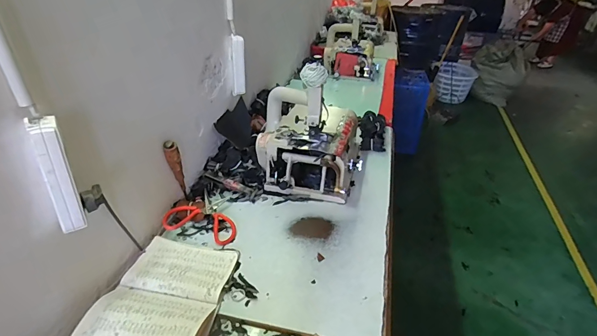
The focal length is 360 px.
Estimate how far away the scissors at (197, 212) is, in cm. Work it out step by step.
Edge pixels: (164, 214), (236, 234)
Physical size across the line of sight ~ 18.7 cm
Size in pixels = sqrt((236 - 164)**2 + (234 - 214)**2) = 75 px
Distance = focal length * physical size / size in pixels = 360 * 18.7 / 75 = 89.8 cm
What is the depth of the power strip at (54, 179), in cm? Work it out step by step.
Edge pixels: (39, 117), (76, 230)
Physical size across the line of sight ~ 17.2 cm
Size in pixels = sqrt((76 - 39)**2 + (230 - 117)**2) = 119 px
Distance = focal length * physical size / size in pixels = 360 * 17.2 / 119 = 52.0 cm
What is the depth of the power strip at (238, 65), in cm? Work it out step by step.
Edge pixels: (237, 35), (239, 95)
Physical size across the line of sight ~ 18.6 cm
Size in pixels = sqrt((239 - 237)**2 + (95 - 35)**2) = 60 px
Distance = focal length * physical size / size in pixels = 360 * 18.6 / 60 = 111.6 cm
